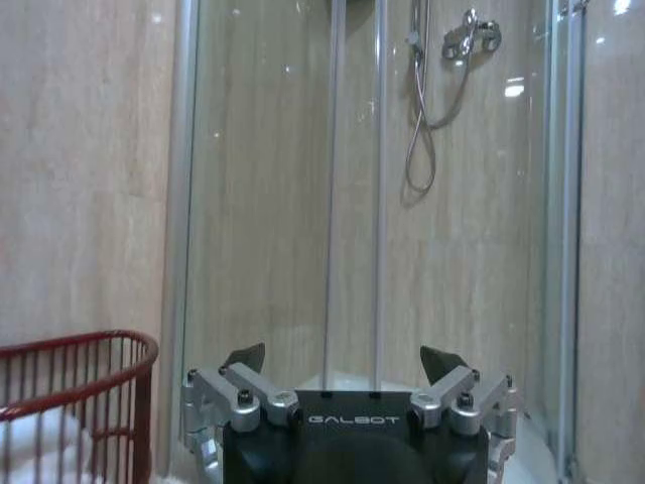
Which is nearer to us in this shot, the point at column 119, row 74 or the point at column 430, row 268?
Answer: The point at column 119, row 74
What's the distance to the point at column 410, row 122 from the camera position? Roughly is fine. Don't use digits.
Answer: One thousand two hundred sixty-one millimetres
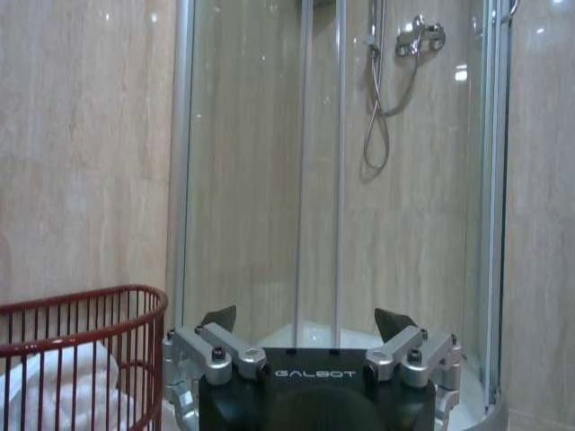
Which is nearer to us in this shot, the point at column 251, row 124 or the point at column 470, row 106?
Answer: The point at column 251, row 124
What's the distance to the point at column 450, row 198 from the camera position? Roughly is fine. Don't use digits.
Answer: One thousand one hundred fifty-seven millimetres
